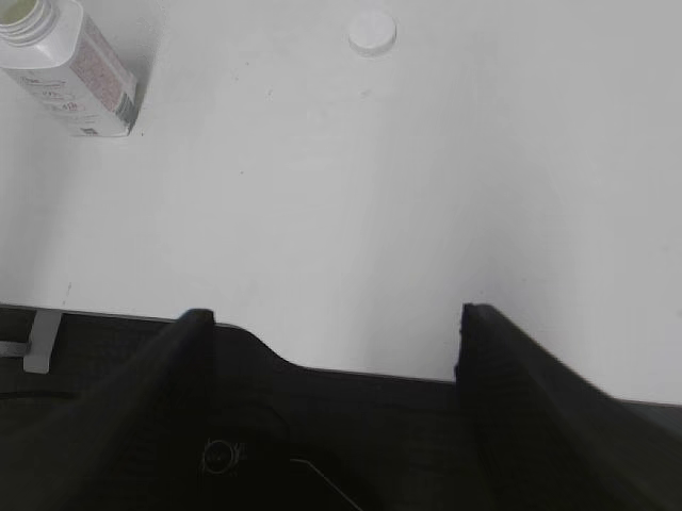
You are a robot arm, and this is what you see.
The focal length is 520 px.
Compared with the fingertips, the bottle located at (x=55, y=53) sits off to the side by 184mm to the left.
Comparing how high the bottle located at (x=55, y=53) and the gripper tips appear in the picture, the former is higher.
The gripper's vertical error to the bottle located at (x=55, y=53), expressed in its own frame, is 38mm up.
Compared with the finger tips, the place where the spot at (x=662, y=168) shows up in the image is higher.
